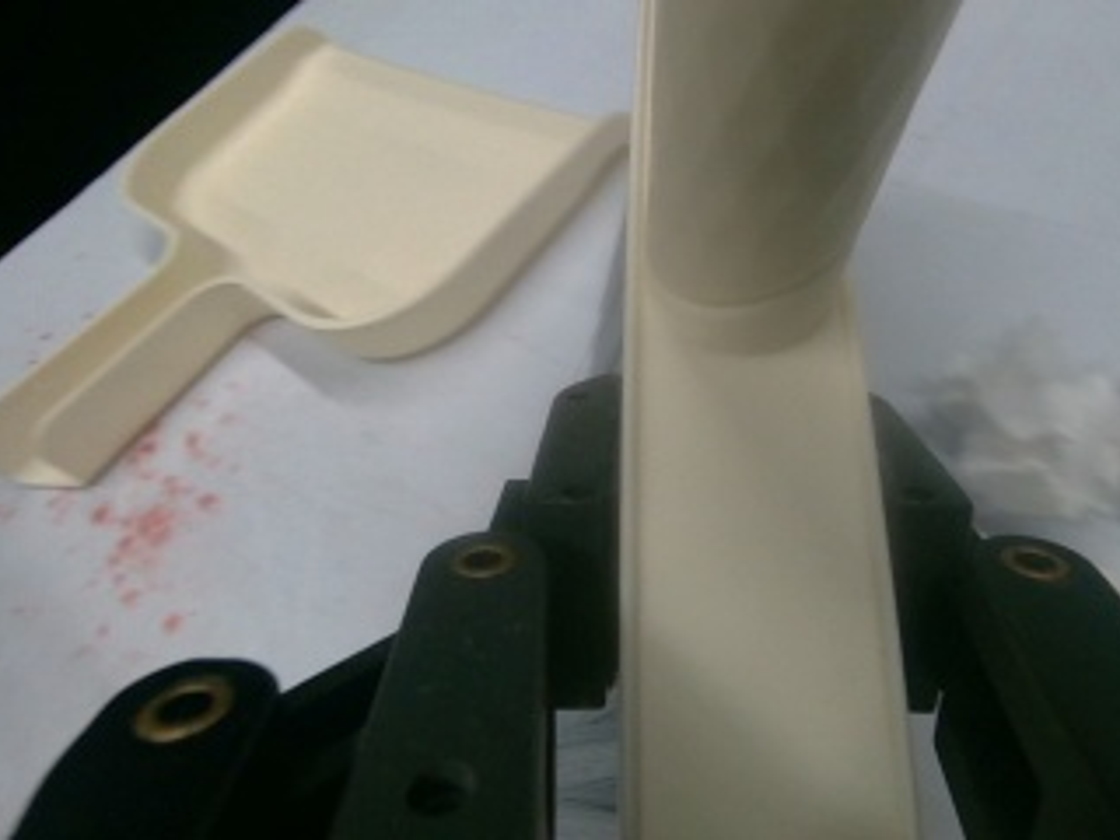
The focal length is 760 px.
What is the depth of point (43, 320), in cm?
26.5
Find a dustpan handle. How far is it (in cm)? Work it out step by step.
Pixel: (57, 425)
Opposite edges: (5, 474), (216, 280)
Apparent span = √((216 - 5)² + (474 - 280)²) = 287 px
Physical span ≈ 8.1 cm
Distance from the camera = focal length · physical span / apparent span = 760 · 8.1 / 287 = 21.4 cm
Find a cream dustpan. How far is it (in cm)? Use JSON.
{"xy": [351, 187], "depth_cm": 25.5}
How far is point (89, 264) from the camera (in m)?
0.28
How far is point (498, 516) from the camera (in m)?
0.09
